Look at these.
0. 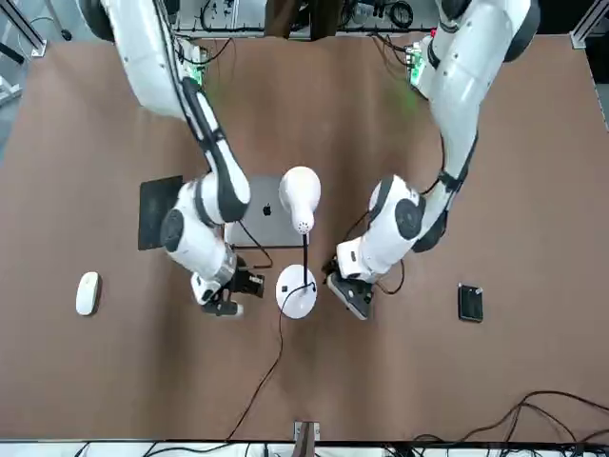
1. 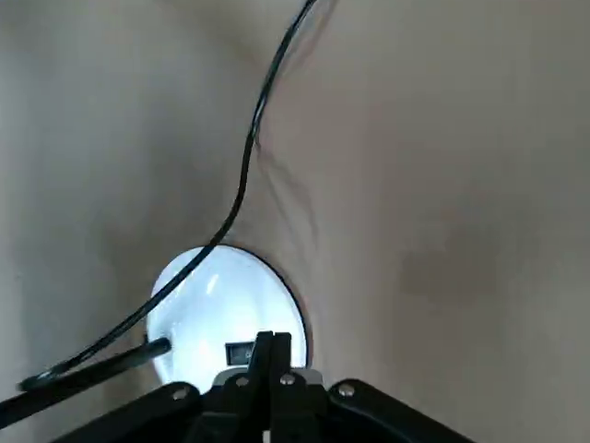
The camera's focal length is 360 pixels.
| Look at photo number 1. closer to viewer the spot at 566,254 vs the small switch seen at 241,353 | The spot at 566,254 |
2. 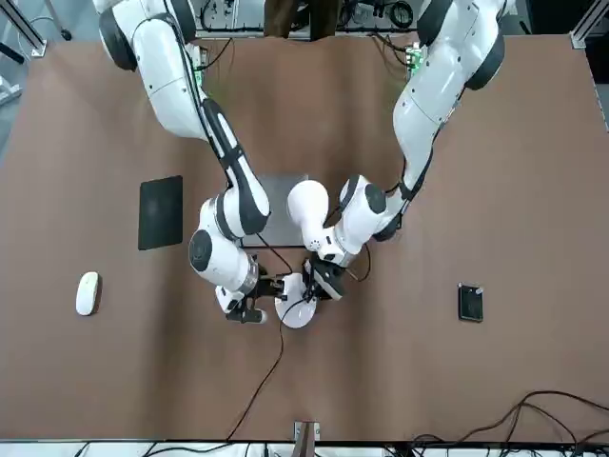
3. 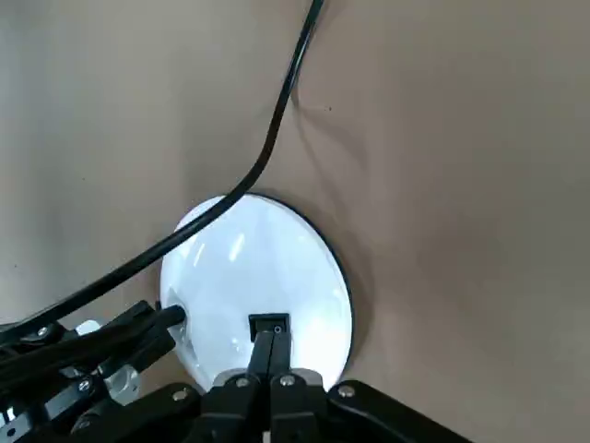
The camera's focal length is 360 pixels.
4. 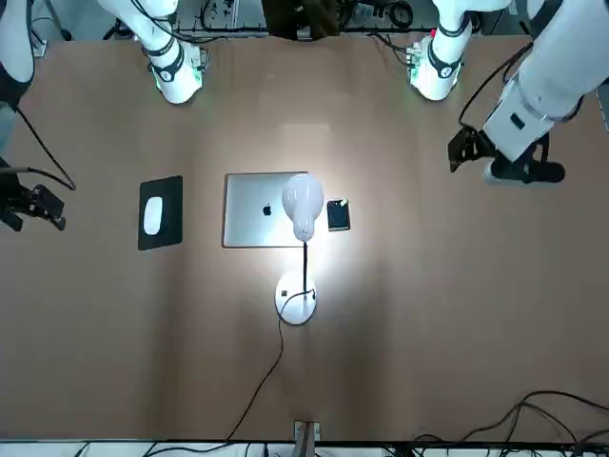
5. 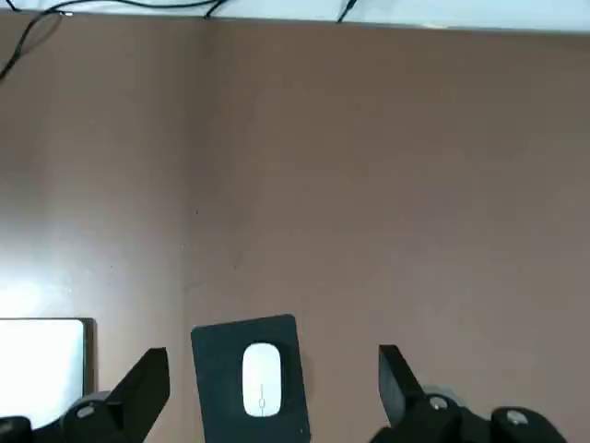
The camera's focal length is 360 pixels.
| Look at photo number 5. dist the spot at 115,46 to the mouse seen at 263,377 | 55.4 centimetres |
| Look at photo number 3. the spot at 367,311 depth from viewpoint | 19.9 centimetres |
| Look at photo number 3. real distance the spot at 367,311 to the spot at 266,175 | 9.8 centimetres |
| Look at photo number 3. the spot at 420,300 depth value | 18.6 centimetres |
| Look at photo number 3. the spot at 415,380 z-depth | 19.2 centimetres |
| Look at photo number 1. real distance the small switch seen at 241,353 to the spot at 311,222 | 10.5 centimetres |
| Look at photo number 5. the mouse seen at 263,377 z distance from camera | 51.6 centimetres |
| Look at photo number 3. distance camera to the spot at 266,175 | 21.5 centimetres |
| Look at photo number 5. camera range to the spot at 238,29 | 56.2 centimetres |
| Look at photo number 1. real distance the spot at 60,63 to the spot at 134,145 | 12.9 centimetres |
